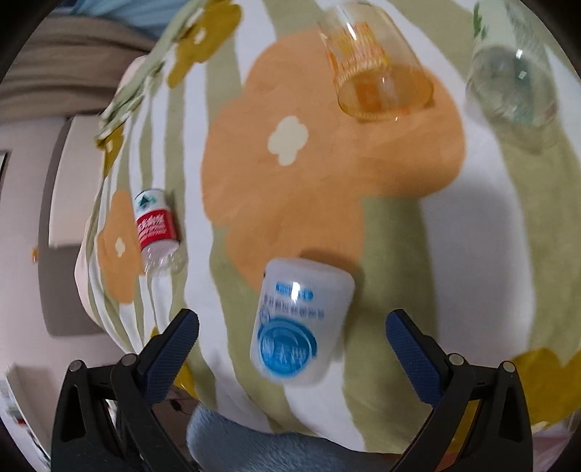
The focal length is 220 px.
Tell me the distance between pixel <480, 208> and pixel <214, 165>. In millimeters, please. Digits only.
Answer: 255
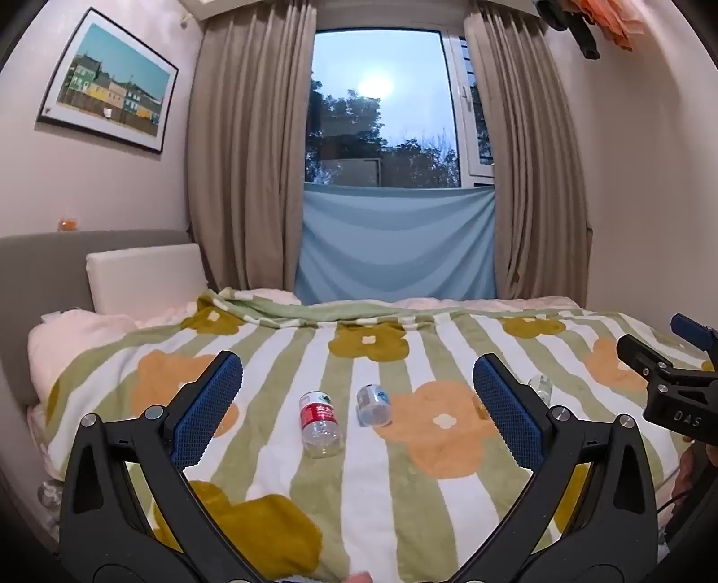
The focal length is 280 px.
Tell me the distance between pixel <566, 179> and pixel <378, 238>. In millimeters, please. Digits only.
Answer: 1126
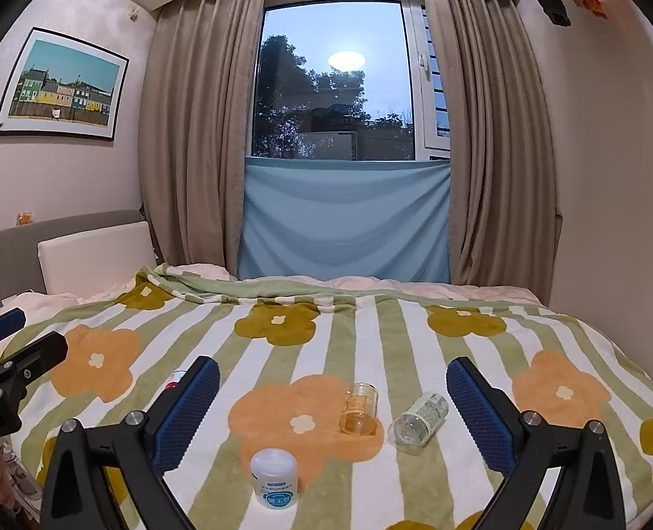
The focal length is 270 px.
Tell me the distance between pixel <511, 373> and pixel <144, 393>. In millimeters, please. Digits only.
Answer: 790
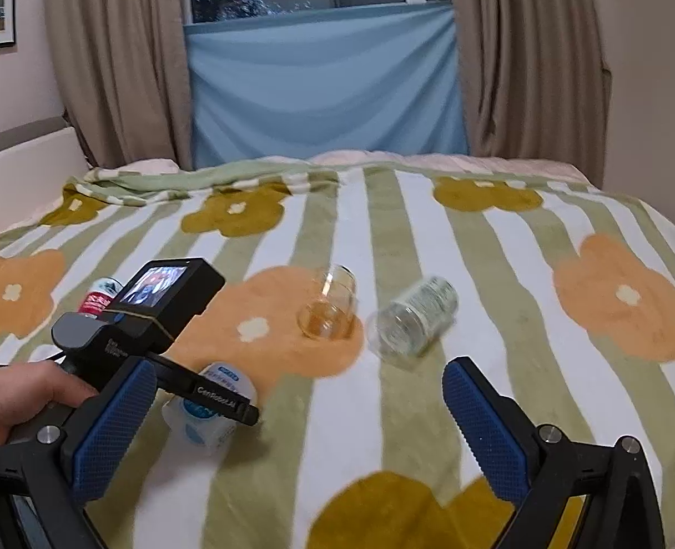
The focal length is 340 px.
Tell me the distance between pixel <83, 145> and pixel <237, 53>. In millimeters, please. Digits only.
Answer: 704
